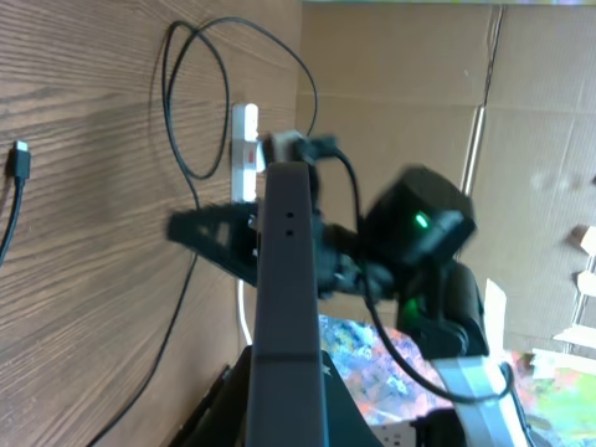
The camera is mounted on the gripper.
Input: does the point at (x=586, y=363) sit closer to the lens than the point at (x=46, y=342) does
Output: No.
Input: does the point at (x=293, y=70) sit closer to the lens than the point at (x=329, y=148) does
Output: No.
Input: does the point at (x=113, y=158) sit closer to the lens than the point at (x=273, y=263) does
Output: No.
Input: How long would a straight line from the point at (x=273, y=263) to the point at (x=46, y=342) be?
Output: About 336 mm.
Input: I want to know how far the point at (x=573, y=45) is from the camera.
Output: About 857 mm.
Input: What's the length of the vector from the point at (x=329, y=148) to the point at (x=573, y=45)?
Output: About 833 mm.
